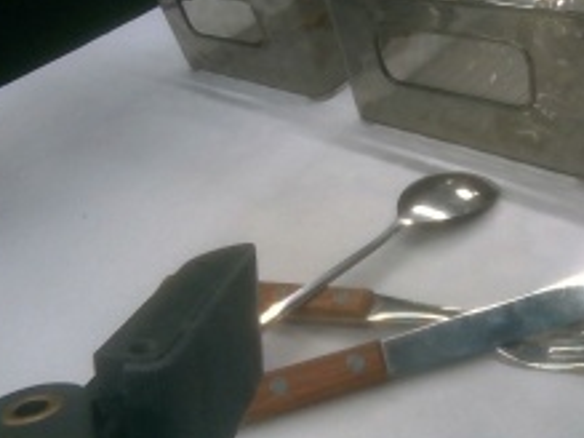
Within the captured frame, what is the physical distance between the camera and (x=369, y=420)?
18.8 centimetres

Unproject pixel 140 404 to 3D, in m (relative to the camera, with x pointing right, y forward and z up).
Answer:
(-0.016, 0.068, -0.021)

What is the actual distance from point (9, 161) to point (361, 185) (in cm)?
26.1

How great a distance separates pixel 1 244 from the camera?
0.35m

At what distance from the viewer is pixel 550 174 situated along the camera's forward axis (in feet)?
0.81

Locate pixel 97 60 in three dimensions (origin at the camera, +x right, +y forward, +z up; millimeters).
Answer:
(-159, 529, 133)

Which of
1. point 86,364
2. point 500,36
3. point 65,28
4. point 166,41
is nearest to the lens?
point 500,36

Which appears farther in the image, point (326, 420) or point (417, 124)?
point (417, 124)

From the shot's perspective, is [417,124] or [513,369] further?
[417,124]

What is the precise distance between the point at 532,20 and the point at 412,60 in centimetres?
7.2

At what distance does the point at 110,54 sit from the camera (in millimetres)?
528

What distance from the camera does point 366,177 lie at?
0.29 metres

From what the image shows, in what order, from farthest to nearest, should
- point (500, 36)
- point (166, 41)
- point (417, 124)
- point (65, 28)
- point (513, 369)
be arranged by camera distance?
point (65, 28), point (166, 41), point (417, 124), point (500, 36), point (513, 369)

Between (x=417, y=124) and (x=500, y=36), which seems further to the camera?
(x=417, y=124)

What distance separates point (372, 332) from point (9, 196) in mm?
269

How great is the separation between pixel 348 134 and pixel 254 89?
0.10 metres

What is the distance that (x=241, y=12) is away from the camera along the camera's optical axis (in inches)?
14.24

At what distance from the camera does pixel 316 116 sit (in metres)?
0.35

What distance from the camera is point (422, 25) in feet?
0.82

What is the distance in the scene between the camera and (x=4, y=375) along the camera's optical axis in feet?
0.87

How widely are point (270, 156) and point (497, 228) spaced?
0.470 feet

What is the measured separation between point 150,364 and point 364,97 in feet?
0.87

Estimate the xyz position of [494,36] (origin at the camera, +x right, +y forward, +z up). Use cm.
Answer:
(8.1, 22.3, 7.3)
